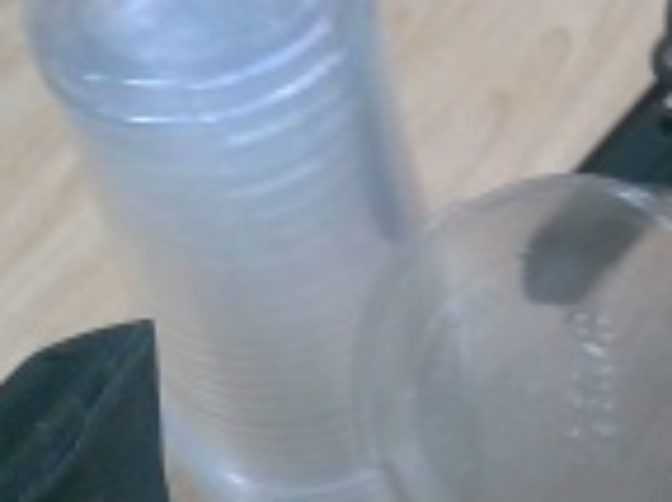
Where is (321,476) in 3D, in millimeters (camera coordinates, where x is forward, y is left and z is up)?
(196, 3, -44)

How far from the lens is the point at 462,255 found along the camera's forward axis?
12.2cm

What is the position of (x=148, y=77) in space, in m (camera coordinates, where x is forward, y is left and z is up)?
(0.138, 0.024, 0.022)

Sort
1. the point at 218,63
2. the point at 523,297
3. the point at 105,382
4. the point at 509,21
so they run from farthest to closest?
the point at 509,21
the point at 218,63
the point at 523,297
the point at 105,382

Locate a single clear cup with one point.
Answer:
[594,391]

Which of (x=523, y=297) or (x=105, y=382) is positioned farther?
(x=523, y=297)

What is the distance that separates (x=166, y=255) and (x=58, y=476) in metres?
0.088

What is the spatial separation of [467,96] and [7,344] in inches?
7.56

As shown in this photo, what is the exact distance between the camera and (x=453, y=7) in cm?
43.5

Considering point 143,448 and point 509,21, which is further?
point 509,21

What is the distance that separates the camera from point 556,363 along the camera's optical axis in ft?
0.377

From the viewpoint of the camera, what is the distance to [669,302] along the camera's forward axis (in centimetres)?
10.9

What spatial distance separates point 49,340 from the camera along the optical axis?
1.147ft

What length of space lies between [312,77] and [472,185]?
23.1 cm

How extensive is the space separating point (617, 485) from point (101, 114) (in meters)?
0.085

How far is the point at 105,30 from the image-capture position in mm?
147

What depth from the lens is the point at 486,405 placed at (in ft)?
0.388

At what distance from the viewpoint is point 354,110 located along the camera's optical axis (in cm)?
15.1
